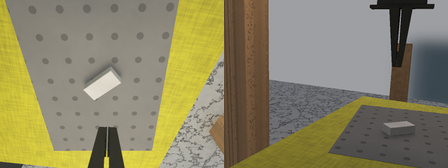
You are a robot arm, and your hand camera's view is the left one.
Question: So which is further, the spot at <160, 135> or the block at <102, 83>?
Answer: spot at <160, 135>

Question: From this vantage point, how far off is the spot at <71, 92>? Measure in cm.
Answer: 30.0

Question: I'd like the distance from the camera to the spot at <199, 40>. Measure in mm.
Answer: 251

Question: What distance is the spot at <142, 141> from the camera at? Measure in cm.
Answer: 36.5

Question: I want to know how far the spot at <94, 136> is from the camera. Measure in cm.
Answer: 35.9

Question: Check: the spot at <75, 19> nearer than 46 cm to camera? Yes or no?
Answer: yes

